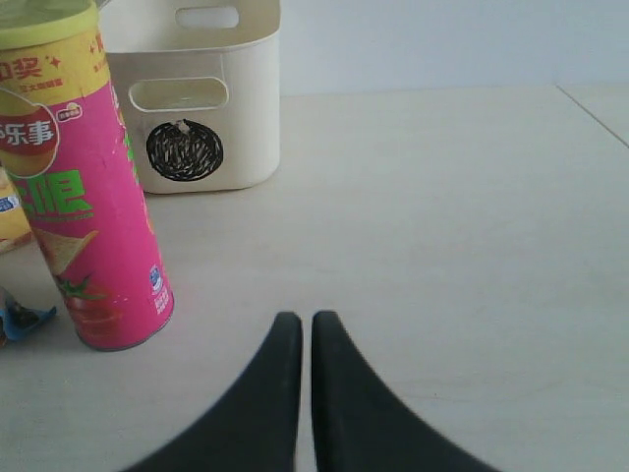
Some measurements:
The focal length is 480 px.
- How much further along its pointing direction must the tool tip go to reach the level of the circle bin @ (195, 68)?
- ~11.8 in
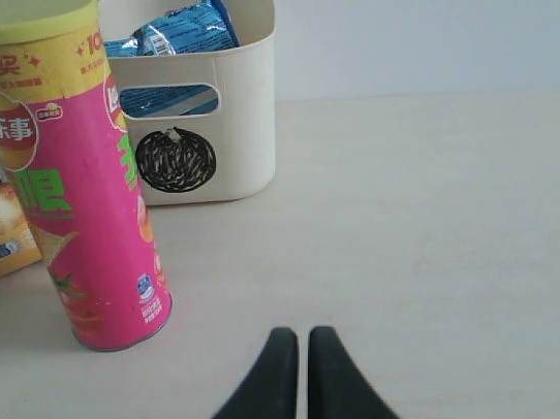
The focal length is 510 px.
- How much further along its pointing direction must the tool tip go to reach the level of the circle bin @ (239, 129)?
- ~12.9 in
